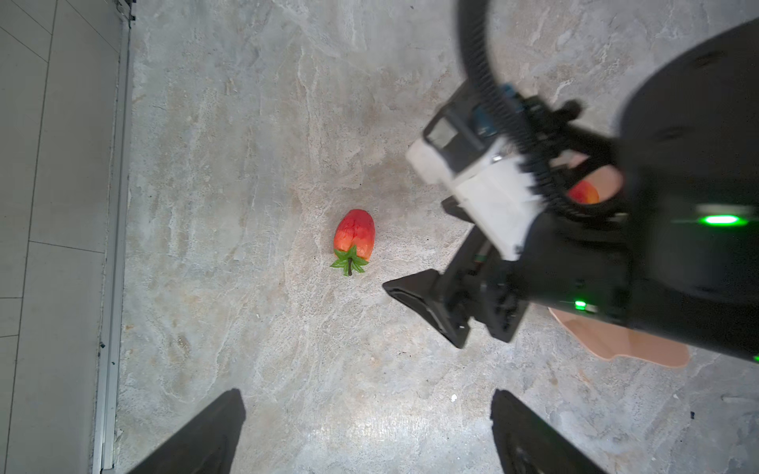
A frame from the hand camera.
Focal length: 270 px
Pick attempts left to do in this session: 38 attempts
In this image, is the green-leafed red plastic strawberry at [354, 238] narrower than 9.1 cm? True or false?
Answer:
True.
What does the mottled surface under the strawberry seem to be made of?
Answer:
It seems to be made of stone or a marble-look material.
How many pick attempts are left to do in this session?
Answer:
There are 38 attempts left to do.
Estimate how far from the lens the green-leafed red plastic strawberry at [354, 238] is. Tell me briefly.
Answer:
The distance between the lens and the green-leafed red plastic strawberry at [354, 238] is 31.5 cm.
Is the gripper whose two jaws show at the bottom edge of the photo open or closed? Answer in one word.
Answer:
Open
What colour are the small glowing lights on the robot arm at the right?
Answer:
Bright green
